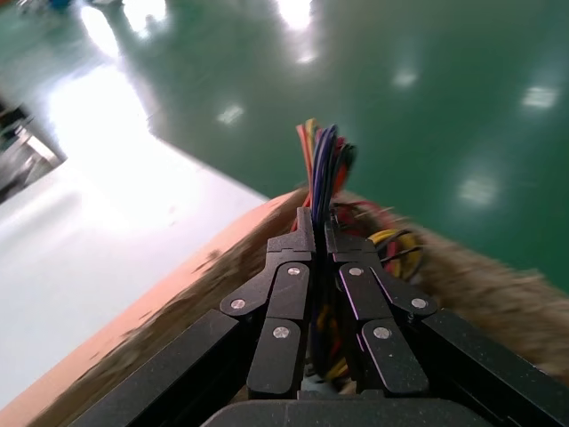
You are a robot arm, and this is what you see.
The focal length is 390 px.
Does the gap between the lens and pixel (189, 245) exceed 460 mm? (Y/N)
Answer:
Y
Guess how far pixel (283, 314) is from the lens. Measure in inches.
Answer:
3.8
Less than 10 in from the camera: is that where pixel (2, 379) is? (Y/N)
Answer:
N
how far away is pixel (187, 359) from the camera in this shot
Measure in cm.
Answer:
8.2
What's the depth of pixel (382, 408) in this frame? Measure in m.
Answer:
0.065
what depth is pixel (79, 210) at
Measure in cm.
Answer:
73.4
